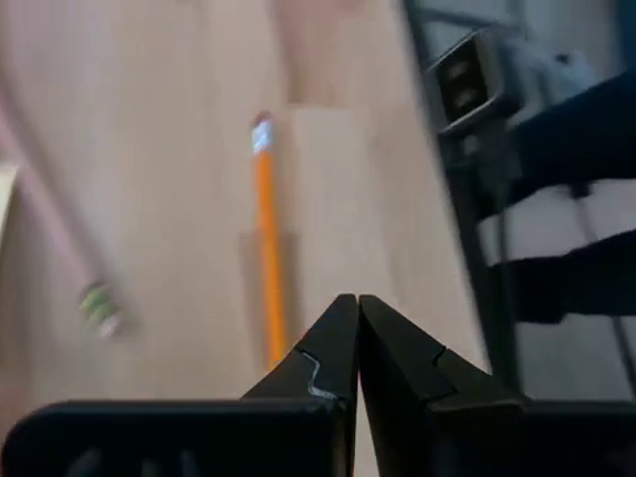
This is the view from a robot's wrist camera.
(1) Estimate the camera's range to the surface at x=429, y=142. (Unit: cm) Use a full sentence.
Solution: The distance between the camera and the surface at x=429, y=142 comes out to 27.6 cm.
(2) Which is closer: the surface at x=192, y=70, the surface at x=96, y=365? Use a full sentence.
Solution: Between the surface at x=192, y=70 and the surface at x=96, y=365, the one more in the foreground is the surface at x=96, y=365.
(3) I want the one farther from the camera, the surface at x=383, y=261 or the orange pencil seen at x=268, y=259. Use a full sentence.
Solution: Looking at the surface at x=383, y=261 and the orange pencil seen at x=268, y=259, the one further back is the surface at x=383, y=261.
